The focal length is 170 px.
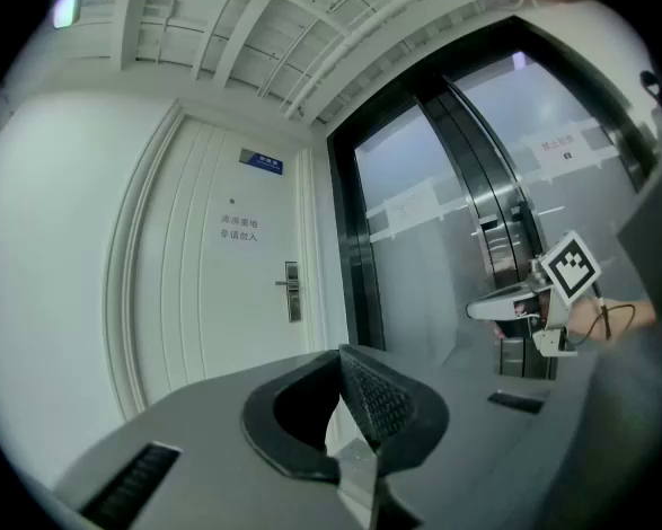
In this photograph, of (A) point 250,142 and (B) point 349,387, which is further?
(A) point 250,142

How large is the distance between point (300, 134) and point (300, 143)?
0.429 ft

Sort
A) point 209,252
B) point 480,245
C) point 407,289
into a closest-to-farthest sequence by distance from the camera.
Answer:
1. point 480,245
2. point 209,252
3. point 407,289

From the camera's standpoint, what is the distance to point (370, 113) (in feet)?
3.722

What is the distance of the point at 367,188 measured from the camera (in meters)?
1.218

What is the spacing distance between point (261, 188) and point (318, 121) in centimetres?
120.9

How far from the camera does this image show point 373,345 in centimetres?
105.0

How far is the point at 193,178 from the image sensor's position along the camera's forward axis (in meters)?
0.689

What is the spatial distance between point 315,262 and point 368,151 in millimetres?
1018

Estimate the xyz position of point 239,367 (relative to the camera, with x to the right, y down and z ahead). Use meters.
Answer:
(-0.422, 0.466, 0.658)

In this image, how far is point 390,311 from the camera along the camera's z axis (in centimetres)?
100.5

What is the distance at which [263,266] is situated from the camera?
856mm

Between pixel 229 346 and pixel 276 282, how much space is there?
38.6 cm

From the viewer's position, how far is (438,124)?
2.425ft

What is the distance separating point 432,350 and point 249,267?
1.052 meters

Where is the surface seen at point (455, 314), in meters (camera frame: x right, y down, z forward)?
(0.616, 0.245, 0.709)

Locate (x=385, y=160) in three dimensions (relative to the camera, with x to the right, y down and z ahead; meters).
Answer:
(0.390, -0.766, 1.092)

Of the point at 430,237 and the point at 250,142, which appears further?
the point at 250,142

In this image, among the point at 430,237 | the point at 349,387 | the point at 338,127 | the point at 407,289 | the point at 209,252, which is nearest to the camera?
the point at 349,387

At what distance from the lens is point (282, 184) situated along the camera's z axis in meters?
1.048

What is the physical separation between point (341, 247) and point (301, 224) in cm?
33.1

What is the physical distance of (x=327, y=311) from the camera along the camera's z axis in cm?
101.2

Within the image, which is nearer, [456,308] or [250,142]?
[456,308]
